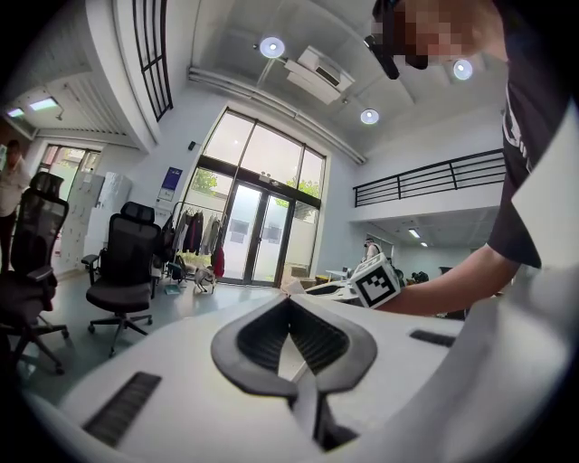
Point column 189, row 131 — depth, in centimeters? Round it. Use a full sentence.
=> The range from the camera to point column 189, row 131 is 212 centimeters.
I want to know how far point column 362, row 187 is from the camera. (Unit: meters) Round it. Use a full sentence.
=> The camera is separated from point column 362, row 187 by 4.36 meters.
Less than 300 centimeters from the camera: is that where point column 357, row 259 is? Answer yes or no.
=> no
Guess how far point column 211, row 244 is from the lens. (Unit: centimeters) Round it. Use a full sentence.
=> Point column 211, row 244 lies at roughly 215 centimeters from the camera.
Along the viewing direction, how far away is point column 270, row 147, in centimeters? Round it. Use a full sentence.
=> Point column 270, row 147 has a depth from the camera of 347 centimeters.
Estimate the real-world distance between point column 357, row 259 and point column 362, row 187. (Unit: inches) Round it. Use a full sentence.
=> A straight line from point column 357, row 259 to point column 362, row 187 would be 101 inches long.
